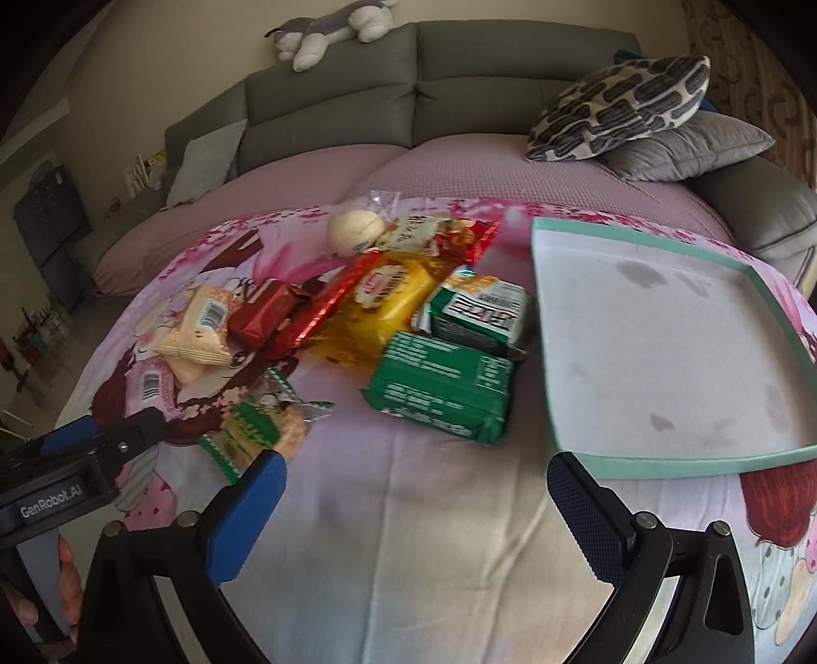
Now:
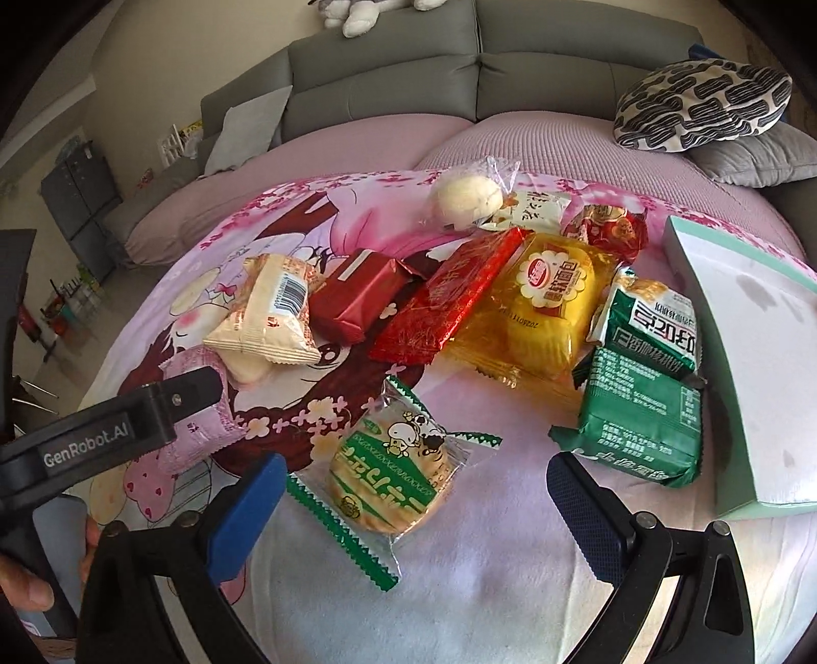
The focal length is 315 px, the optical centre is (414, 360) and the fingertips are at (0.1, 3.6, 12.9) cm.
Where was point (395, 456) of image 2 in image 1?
[261, 415]
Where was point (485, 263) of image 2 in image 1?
[339, 281]
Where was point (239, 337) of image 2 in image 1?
[177, 345]
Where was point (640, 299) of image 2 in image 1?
[462, 292]
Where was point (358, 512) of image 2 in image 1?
[235, 452]
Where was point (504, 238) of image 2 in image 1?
[360, 260]
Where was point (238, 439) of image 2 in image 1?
[175, 418]
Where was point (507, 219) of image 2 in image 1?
[385, 242]
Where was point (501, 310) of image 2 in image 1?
[340, 314]
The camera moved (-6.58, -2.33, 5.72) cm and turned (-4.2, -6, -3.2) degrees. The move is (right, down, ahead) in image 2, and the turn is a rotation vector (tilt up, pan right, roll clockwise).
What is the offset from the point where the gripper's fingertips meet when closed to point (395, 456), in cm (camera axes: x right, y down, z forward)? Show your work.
Same point in image 1: (261, 415)
Lens distortion: too large to triangulate
Estimated depth ≈ 12.0 cm
Right of the camera ≈ -0.8 cm
Down from the camera ≈ 3.8 cm
From the fingertips = (right, down, depth) − fingertips = (-0.8, 3.8, 12.0) − (0.1, 3.6, 12.9) = (-0.9, 0.2, -0.9) cm
Would the fingertips close on that exact spot? yes
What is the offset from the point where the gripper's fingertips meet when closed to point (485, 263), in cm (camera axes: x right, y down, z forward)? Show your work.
Same point in image 1: (339, 281)
Lens distortion: small
Corrected for the turn = (339, 281) rotated by (4.2, 6, 3.2) degrees = (377, 254)
Disparity in x = 377 − 485 = -108 px
Pixels from centre = 377 − 414 = -37 px
Depth = (focal length × move right − pixels from centre × move ahead) / disparity = (315 × (-6.58) − (-37) × 5.72) / (-108) = (-2072.7 − (-211.64)) / (-108) = -1861.06 / (-108) = 17.2 cm
Right of the camera ≈ 4.1 cm
Down from the camera ≈ -5.6 cm
From the fingertips = (right, down, depth) − fingertips = (4.1, -5.6, 17.2) − (0.1, 3.6, 12.9) = (4.0, -9.2, 4.3) cm
Would the fingertips close on that exact spot? no
